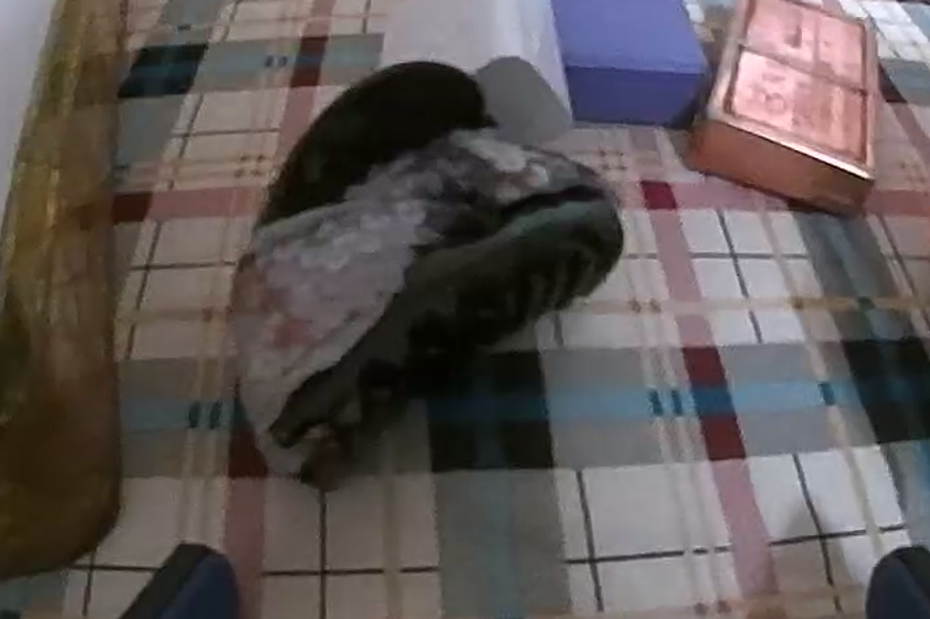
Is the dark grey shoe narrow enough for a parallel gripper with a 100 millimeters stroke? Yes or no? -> yes
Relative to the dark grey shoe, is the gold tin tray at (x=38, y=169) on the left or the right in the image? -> left
